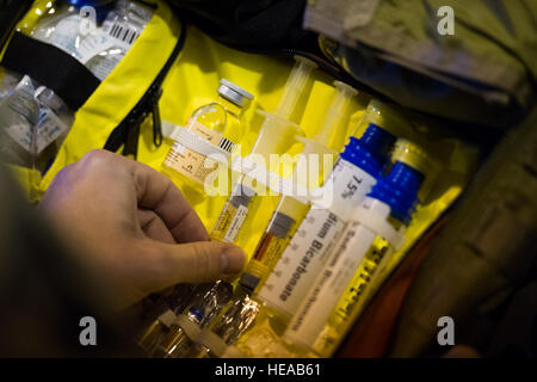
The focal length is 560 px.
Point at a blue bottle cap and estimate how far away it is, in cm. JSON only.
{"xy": [399, 191], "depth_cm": 30.2}
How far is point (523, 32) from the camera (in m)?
0.281
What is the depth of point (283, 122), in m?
0.368
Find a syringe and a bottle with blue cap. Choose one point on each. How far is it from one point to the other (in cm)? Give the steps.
Syringe: pixel (290, 203), depth ~ 33.6 cm
Bottle with blue cap: pixel (326, 223), depth ~ 30.9 cm
Offset in the image plane ~ 2.2 cm
Depth offset = 33.6 - 30.9 = 2.7 cm
Straight-line distance = sqrt(offset in the image plane**2 + depth offset**2) = sqrt(2.2**2 + 2.7**2) = 3.5 cm
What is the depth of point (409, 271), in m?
0.310
